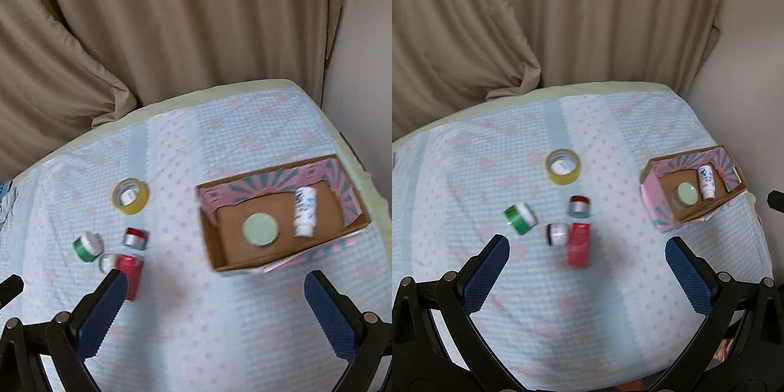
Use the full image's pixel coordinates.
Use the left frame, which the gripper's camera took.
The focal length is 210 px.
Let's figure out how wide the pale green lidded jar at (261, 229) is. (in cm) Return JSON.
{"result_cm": 7.2}
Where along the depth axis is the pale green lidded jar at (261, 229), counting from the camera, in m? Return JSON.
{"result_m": 0.403}
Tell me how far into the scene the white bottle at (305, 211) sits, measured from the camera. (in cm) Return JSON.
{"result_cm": 40.1}
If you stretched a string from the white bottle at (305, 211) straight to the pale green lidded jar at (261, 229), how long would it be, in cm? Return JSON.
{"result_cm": 10.2}
